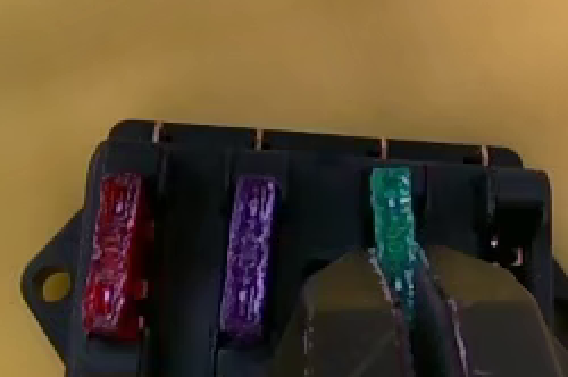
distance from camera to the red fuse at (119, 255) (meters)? Estimated at 0.113 m.
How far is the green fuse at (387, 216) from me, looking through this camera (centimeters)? I'd estimate 10.7 cm.
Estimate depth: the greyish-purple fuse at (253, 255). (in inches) Approximately 4.6 in.
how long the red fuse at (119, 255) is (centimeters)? About 2.2 cm.
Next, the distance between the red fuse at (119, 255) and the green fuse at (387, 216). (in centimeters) It's about 3.4 cm.
